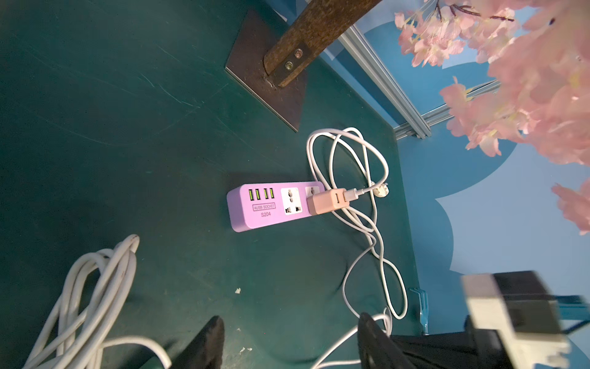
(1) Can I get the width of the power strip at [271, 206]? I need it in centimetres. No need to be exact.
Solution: I'd say 5 centimetres.
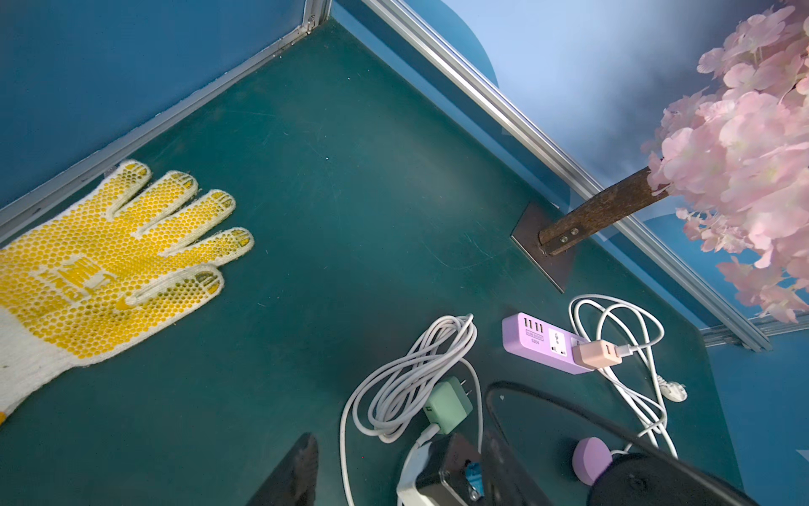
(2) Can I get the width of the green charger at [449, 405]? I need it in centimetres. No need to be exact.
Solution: I'd say 5 centimetres.
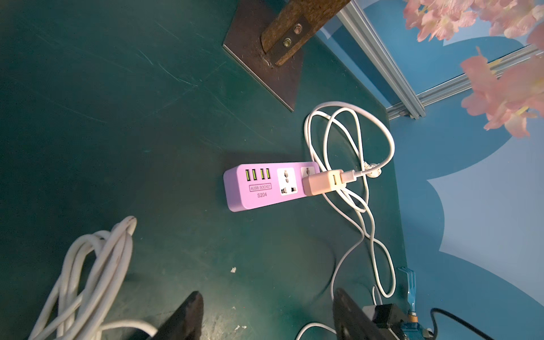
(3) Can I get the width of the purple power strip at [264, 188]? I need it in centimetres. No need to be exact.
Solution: I'd say 5 centimetres.
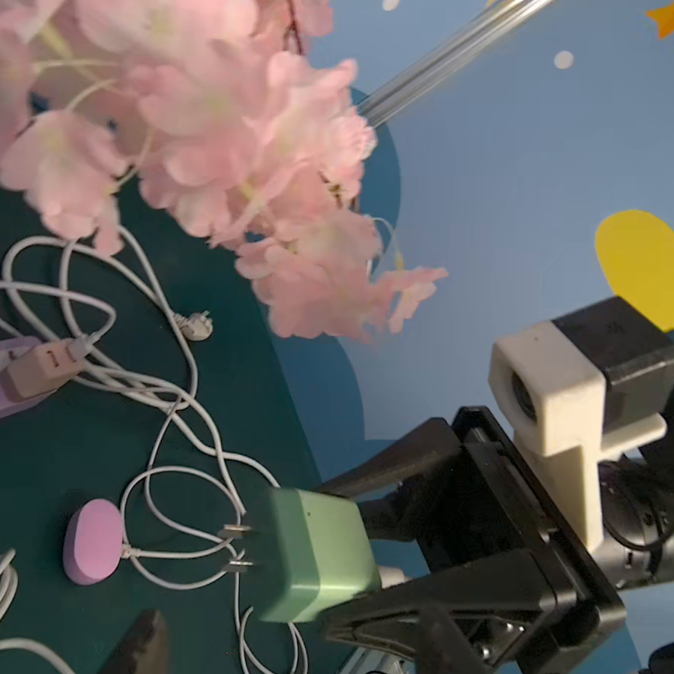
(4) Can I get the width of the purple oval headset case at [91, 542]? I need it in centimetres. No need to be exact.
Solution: I'd say 5 centimetres.
